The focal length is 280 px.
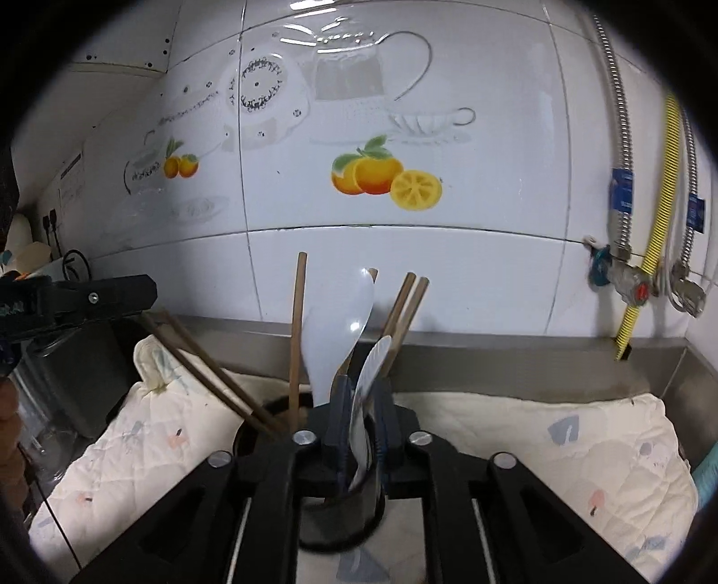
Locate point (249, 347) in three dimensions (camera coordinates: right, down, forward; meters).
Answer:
(-0.130, 0.044, 0.304)

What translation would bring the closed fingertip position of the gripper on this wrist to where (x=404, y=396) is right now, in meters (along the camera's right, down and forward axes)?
(0.047, 0.056, 0.155)

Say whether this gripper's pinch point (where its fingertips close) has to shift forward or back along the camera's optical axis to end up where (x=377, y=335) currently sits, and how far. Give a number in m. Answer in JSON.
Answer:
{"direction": "forward", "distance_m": 0.148}

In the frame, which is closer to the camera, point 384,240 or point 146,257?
point 384,240

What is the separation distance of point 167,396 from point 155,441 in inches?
3.61

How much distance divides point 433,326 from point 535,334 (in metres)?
0.119

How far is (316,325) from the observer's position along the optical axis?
207 mm

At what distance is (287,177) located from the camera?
23.8cm

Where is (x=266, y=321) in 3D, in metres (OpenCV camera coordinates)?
(-0.112, 0.013, 0.316)

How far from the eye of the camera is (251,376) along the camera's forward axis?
31.6cm

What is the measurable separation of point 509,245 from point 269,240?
0.238m

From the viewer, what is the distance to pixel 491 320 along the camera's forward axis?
263 mm

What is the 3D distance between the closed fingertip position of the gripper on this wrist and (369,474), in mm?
65

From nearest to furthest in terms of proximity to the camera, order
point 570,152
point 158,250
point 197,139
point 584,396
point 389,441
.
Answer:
point 389,441, point 570,152, point 197,139, point 584,396, point 158,250

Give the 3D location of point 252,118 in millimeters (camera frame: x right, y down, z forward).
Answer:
(-109, -193, 213)

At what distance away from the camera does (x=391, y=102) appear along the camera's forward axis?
19.1 cm

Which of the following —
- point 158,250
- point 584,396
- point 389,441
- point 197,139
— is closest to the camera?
point 389,441

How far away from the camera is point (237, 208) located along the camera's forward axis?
260 millimetres

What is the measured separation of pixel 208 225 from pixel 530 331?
15.03 inches

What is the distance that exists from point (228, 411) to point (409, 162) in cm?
35.7

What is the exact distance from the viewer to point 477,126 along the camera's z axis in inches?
7.32

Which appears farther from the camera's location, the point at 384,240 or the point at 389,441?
the point at 384,240

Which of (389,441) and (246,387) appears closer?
(389,441)

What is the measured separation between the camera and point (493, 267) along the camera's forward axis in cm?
24.0

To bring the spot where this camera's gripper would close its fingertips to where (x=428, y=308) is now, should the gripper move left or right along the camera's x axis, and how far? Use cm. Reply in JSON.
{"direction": "right", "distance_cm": 6.7}

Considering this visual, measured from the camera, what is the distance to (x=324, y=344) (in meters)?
0.199

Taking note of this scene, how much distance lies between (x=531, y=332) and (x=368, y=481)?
230 millimetres
